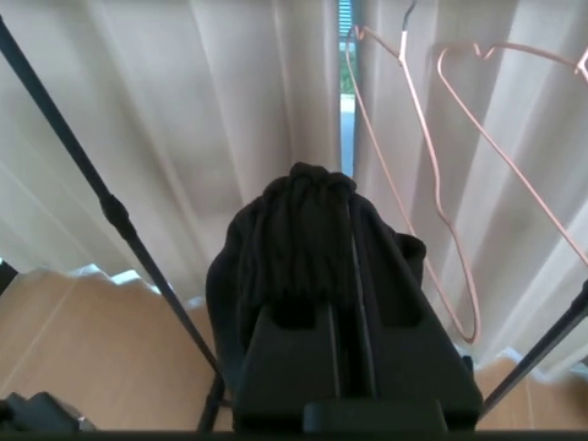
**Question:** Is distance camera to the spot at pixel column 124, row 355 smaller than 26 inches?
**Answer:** No

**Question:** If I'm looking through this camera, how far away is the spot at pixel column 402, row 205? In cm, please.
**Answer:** Roughly 82.7 centimeters.

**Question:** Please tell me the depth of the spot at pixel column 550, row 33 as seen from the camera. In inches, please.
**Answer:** That's 19.4 inches.

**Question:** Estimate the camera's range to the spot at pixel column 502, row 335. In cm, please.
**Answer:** Close to 102.9 centimeters.

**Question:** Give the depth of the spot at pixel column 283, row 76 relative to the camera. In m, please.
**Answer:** It's about 0.649 meters away.

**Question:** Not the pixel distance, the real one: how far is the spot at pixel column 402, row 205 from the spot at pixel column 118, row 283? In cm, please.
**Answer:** About 126.1 centimeters.

